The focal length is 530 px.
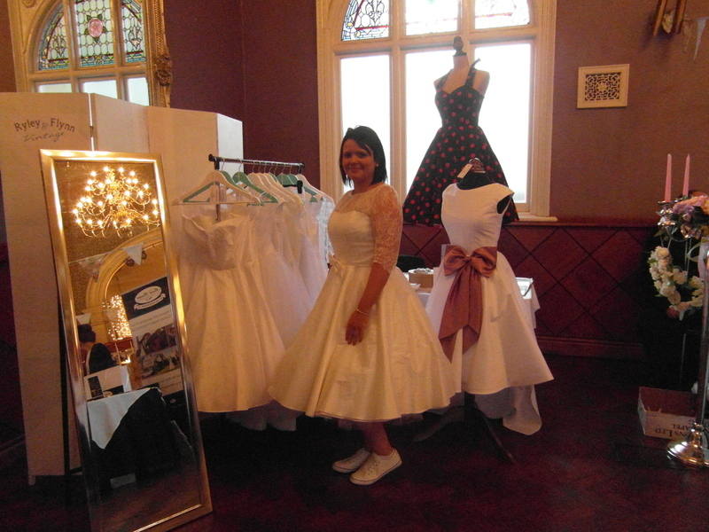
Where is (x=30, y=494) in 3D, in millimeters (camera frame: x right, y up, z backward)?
(-1346, -948, -2209)

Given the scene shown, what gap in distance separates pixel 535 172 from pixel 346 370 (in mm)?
2589

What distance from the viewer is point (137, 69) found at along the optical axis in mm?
2895

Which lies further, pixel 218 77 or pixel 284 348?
pixel 218 77

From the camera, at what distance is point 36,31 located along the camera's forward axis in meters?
2.23

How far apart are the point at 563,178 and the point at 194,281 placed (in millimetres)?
2783

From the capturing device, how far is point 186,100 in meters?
3.50

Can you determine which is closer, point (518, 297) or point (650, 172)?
point (518, 297)

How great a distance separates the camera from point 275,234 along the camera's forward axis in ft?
8.21

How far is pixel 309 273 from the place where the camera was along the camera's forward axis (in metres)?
2.64

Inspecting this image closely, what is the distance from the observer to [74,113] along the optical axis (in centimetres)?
209

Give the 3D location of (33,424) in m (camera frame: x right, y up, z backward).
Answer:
(-1.35, -0.66, -2.23)

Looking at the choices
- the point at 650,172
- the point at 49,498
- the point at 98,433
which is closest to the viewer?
the point at 98,433

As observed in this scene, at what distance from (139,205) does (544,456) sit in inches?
81.7

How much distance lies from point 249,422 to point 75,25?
6.59 feet

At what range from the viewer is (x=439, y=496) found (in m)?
2.15

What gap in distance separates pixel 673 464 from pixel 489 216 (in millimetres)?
1390

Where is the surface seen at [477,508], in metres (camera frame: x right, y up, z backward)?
(0.48, -0.94, -2.07)

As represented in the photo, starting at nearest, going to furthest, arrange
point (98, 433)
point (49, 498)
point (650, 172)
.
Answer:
point (98, 433) → point (49, 498) → point (650, 172)

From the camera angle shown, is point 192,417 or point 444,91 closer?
point 192,417

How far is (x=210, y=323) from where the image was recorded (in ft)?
7.22

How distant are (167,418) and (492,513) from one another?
129 centimetres

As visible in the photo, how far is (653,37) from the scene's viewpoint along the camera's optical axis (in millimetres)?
3541
